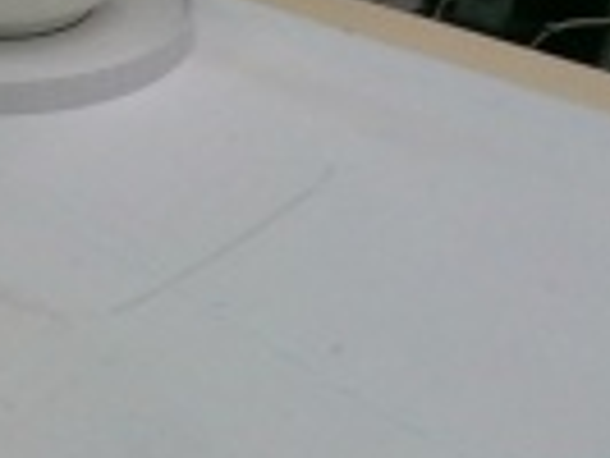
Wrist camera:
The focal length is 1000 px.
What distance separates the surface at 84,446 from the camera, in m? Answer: around 0.254 meters
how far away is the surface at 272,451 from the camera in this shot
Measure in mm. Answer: around 260 millimeters
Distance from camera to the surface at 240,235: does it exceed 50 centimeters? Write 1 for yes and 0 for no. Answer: 0
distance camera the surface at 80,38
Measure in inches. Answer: around 16.9 inches
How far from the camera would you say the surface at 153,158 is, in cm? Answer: around 37.5 centimeters
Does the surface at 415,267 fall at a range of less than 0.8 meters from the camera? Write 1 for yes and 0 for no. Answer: 1
